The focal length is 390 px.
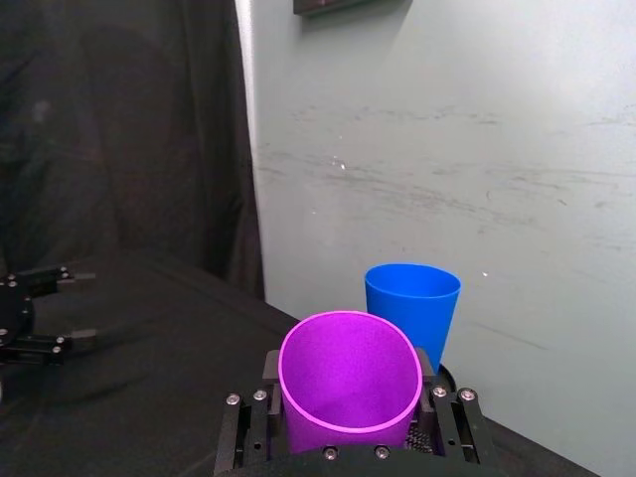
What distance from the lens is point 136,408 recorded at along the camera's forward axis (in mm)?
385

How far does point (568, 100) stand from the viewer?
50.0 cm

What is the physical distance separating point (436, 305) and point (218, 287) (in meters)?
0.493

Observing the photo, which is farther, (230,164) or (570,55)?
(230,164)

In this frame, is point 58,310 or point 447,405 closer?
point 447,405

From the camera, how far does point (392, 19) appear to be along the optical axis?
65.9cm

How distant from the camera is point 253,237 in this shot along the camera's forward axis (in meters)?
1.064

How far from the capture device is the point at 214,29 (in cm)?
85.7

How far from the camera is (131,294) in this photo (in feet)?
2.074

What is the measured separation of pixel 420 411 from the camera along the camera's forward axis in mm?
141

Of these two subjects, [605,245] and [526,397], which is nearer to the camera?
[605,245]

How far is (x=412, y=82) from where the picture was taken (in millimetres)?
655

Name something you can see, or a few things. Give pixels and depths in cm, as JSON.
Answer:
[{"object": "tall blue cup", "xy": [411, 307], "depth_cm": 23.6}, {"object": "short purple cup", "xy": [347, 382], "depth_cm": 17.0}]

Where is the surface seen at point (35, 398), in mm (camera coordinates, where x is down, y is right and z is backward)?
(163, -288, -396)

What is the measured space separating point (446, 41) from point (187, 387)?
0.604m

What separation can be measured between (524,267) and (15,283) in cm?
63.1

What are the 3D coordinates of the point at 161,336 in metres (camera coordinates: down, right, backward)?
(0.128, -0.206, -0.515)

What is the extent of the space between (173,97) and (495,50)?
24.76 inches
